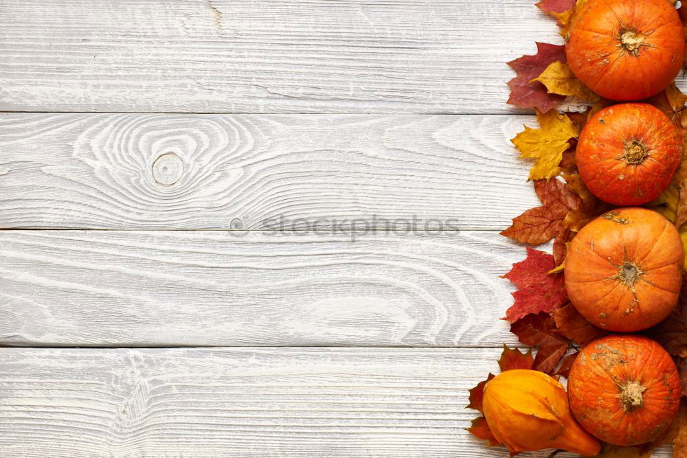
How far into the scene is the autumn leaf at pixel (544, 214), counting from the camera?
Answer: about 31.3 in
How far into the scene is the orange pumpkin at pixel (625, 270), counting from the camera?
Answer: about 28.5 in
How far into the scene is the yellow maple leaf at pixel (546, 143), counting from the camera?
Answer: about 31.3 in
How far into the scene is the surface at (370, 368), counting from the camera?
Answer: about 31.4 in
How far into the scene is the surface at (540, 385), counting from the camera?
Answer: about 29.3 in
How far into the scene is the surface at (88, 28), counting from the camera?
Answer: about 32.2 in
